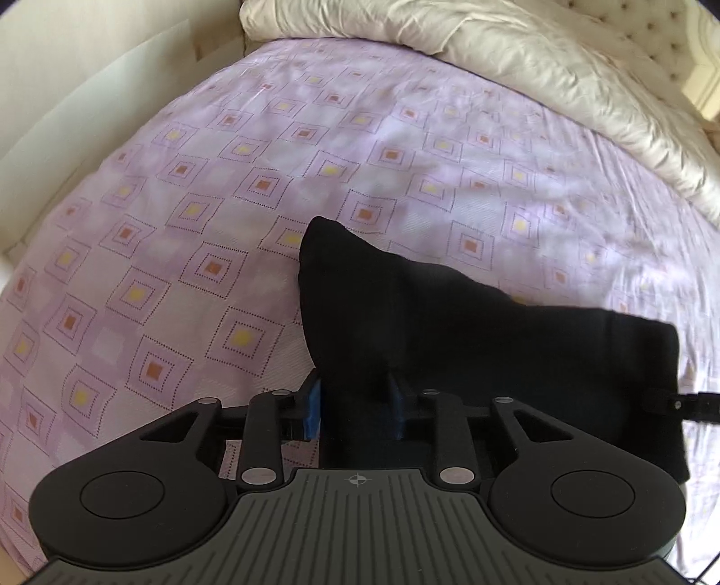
1. Does the lilac bedsheet at (180, 225) or the cream duvet at (517, 59) sit farther from the camera?
The cream duvet
2. Which is nearest the camera out of the black pants at (450, 333) and pixel (441, 182)?
The black pants at (450, 333)
3. Looking at this photo, would you say pixel (210, 69) is nearer to the camera than pixel (508, 235)? Answer yes or no.
No
4. For the log: distance between the lilac bedsheet at (180, 225) and the cream duvet at (517, 59) (centimeters)?
52.0cm
5. What's the z-distance of pixel (197, 38) from the camera (centimeters)?
97.3cm
6. Give me the range from the camera to pixel (548, 359). (in centimeters)
17.9cm
7. Can you tell how far pixel (382, 118) is from the camera (centimeters)?
32.5cm
